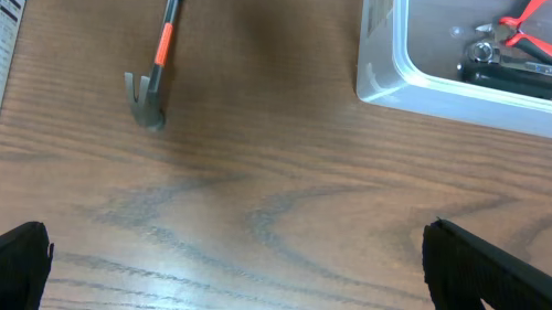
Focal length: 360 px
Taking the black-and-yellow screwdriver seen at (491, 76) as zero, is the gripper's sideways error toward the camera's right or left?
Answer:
Left.
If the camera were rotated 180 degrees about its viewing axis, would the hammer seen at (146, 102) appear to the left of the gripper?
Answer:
No.
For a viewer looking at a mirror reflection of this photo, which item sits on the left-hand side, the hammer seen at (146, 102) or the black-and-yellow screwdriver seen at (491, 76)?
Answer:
The black-and-yellow screwdriver.
